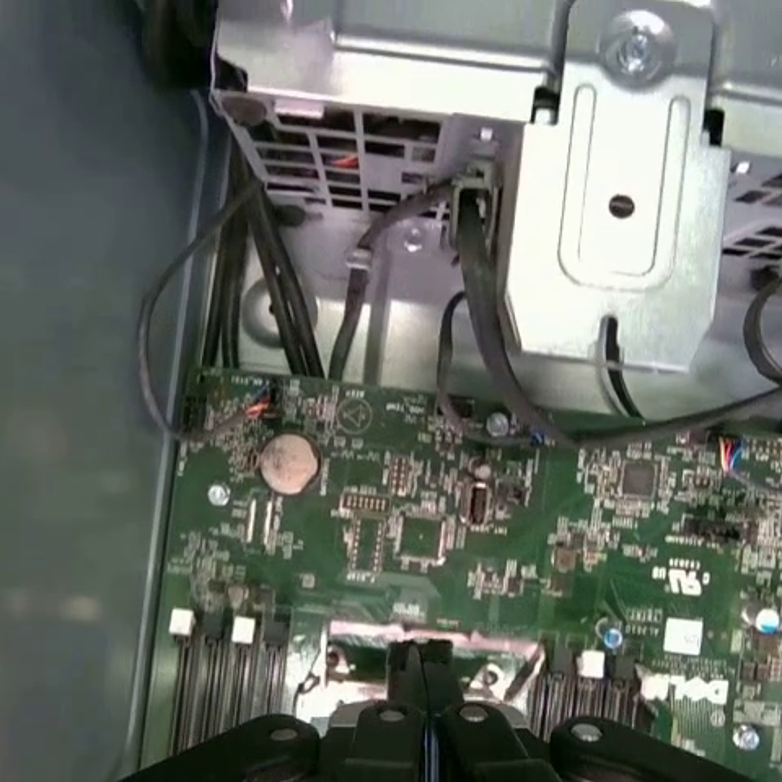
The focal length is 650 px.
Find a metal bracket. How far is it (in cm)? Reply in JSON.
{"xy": [615, 188], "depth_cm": 14.6}
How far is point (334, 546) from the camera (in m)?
0.227
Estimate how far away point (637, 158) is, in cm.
14.6
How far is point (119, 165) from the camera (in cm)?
16.2
